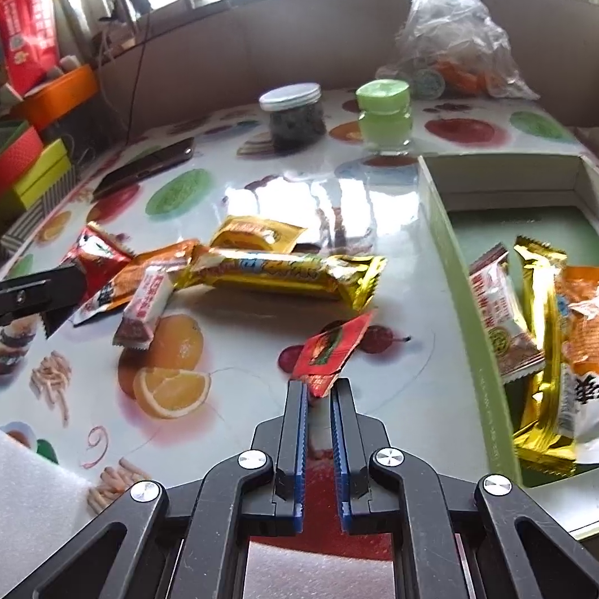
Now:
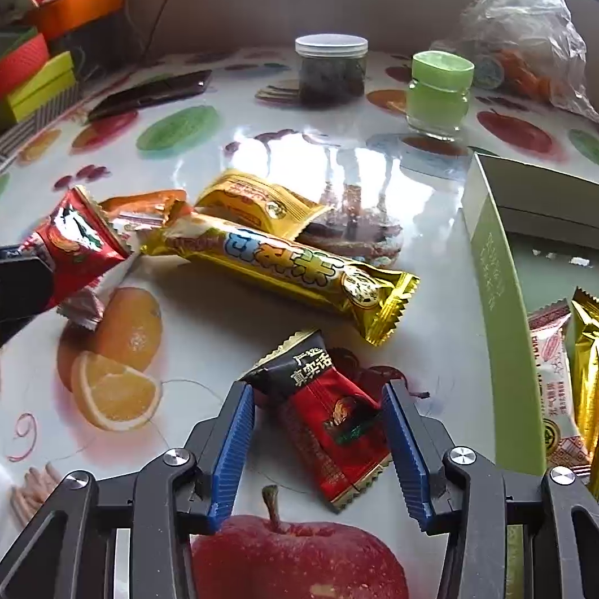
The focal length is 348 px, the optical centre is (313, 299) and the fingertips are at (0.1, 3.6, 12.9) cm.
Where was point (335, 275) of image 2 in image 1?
[321, 267]
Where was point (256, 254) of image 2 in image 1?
[263, 267]
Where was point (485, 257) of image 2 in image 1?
[437, 233]
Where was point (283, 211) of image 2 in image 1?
[278, 236]
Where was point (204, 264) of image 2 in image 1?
[225, 285]
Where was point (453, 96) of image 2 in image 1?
[396, 116]
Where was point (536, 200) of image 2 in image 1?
[479, 181]
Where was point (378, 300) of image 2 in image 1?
[357, 278]
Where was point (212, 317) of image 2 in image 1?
[239, 321]
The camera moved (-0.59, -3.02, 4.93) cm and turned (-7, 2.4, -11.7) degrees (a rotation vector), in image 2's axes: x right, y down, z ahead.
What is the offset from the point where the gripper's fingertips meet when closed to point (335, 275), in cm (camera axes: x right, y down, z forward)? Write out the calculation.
Same point in image 1: (321, 267)
Lens distortion: small
With the camera's turn undone = (321, 267) rotated by (7, -2.4, 11.7) degrees = (317, 225)
Parallax in y = 225 - 275 = -50 px
Pixels from centre = 225 - 299 = -74 px
Depth = (focal length * move down - pixels from centre * move ahead) / parallax = (348 * (-3.02) - (-74) * 4.93) / (-50) = (-1050.96 - (-364.82)) / (-50) = -686.14 / (-50) = 13.7 cm
Right of the camera = (x - centre x) * depth / focal length = (335 - 313) * 13.7 / 348 = 0.9 cm
Down from the camera = (y - centre y) * depth / focal length = (275 - 299) * 13.7 / 348 = -0.9 cm
Offset = (right, down, depth) - fingertips = (0.9, -0.9, 13.7) - (0.1, 3.6, 12.9) = (0.8, -4.5, 0.8) cm
Between the fingers? no
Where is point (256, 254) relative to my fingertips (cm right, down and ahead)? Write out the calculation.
Same point in image 1: (263, 267)
Lens distortion: small
With the camera's turn undone = (263, 267) rotated by (7, -2.4, 11.7) degrees = (259, 212)
Parallax in y = 212 - 254 = -42 px
Pixels from centre = 212 - 299 = -87 px
Depth = (focal length * move down - pixels from centre * move ahead) / parallax = (348 * (-3.02) - (-87) * 4.93) / (-42) = (-1050.96 - (-428.91)) / (-42) = -622.05 / (-42) = 14.8 cm
Right of the camera = (x - centre x) * depth / focal length = (256 - 313) * 14.8 / 348 = -2.4 cm
Down from the camera = (y - centre y) * depth / focal length = (254 - 299) * 14.8 / 348 = -1.9 cm
Offset = (right, down, depth) - fingertips = (-2.4, -1.9, 14.8) - (0.1, 3.6, 12.9) = (-2.5, -5.5, 1.9) cm
Between the fingers? no
